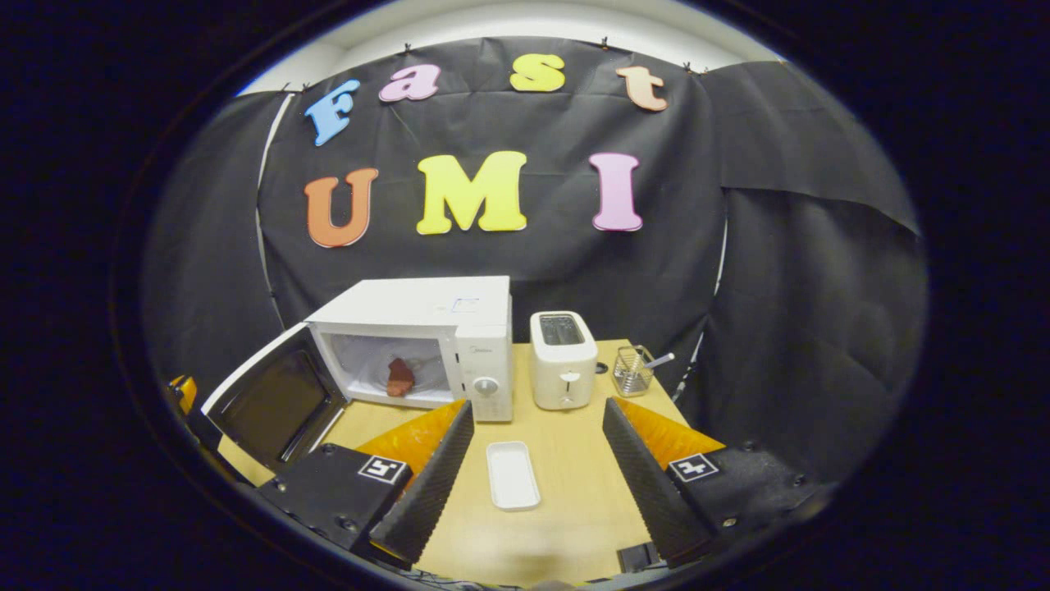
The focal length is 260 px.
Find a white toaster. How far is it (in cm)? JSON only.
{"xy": [562, 361], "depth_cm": 47.4}
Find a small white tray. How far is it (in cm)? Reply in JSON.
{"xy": [512, 475], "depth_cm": 35.0}
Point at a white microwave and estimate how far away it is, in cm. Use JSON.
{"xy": [426, 316], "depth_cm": 42.8}
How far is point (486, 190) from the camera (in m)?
0.76
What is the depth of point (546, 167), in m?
0.74
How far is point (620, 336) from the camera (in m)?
0.94
